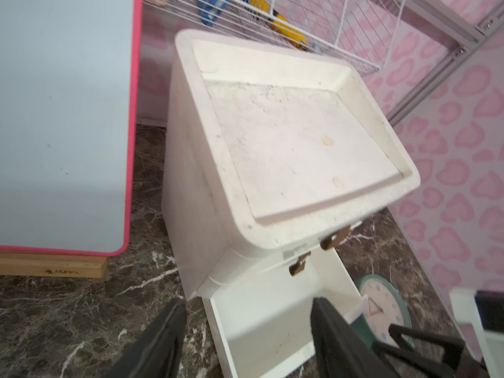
1. How far above or below the gripper's pointing line is the whiteboard at column 45, row 58 in the wrist camera image, in centimetres? A rough figure will do.
10 up
2. State whether the whiteboard at column 45, row 58 appears left or right of the gripper.
left
3. how far ahead along the gripper direction is the wooden stand at column 11, row 263
(Unit: centimetres) A rough figure will do. Digits only.
11
4. What's the along-axis gap between the gripper tips and the whiteboard at column 45, row 58, in centimetres? A rough figure will do. Digits only.
13
5. Need the left-right offset of the wooden stand at column 11, row 263 wrt the fingertips. (Unit: centimetres) A rough figure will do.
26 to the left
